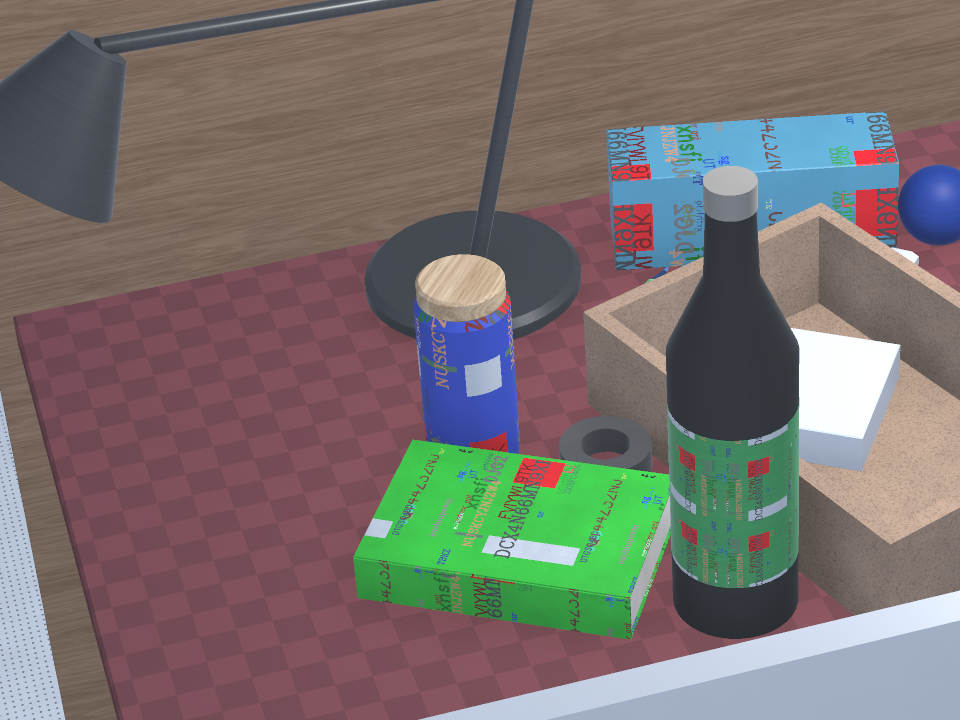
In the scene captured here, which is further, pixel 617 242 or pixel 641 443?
pixel 617 242

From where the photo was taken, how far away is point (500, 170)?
201.7cm

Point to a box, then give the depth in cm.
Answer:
(782,163), 203.1 cm

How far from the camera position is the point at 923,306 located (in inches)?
75.42

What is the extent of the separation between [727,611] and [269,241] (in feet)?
2.626

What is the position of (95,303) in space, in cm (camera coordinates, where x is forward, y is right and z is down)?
(207.8, -27.2, -4.0)

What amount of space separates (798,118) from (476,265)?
1.136 feet

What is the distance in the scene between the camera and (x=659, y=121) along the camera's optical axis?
2.471m

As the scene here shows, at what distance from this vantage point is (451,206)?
246.2cm

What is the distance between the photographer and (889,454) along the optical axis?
1.881m

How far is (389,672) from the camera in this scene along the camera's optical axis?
68.84 inches

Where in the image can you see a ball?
[932,205]

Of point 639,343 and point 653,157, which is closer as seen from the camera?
point 639,343

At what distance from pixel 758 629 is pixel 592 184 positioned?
803 mm

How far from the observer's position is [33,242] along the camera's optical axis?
2.370 m

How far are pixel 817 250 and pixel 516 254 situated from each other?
0.705 ft

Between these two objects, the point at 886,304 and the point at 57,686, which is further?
the point at 57,686

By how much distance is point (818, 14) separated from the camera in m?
2.454

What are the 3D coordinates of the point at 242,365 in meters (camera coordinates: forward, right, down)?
(2.007, -0.162, 0.004)
